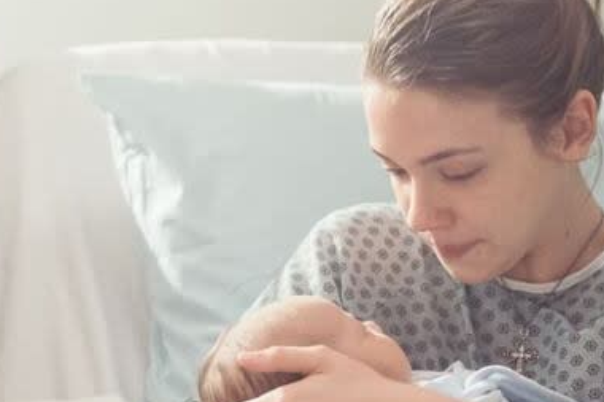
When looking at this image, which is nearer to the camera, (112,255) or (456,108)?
(456,108)

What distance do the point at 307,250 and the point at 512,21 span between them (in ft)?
0.92

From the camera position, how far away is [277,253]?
186 centimetres

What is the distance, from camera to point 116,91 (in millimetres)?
1963

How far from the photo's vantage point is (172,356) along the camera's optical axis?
1837 mm

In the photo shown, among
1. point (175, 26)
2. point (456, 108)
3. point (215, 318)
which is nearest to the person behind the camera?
point (456, 108)

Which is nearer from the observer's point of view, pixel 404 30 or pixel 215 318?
pixel 404 30

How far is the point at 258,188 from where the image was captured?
1894 mm

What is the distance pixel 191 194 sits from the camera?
1.90m

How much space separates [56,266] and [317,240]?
46 cm

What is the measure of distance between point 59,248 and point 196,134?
7.8 inches

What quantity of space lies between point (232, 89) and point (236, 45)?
23 cm

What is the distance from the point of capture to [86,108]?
2084mm

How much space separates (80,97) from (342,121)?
0.33 m

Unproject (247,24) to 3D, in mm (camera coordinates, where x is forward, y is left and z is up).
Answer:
(2419, 74, 238)

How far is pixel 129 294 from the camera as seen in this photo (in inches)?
77.5

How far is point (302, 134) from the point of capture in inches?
76.2

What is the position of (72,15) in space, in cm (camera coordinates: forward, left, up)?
(239, 30, 25)

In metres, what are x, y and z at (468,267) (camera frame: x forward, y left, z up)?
(1.52, -0.14, -0.06)

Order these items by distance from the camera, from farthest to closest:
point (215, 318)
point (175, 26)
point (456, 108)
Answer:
point (175, 26) > point (215, 318) > point (456, 108)

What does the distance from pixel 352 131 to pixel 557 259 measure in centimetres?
41

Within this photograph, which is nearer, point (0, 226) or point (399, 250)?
point (399, 250)

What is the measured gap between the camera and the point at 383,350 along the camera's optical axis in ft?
4.70
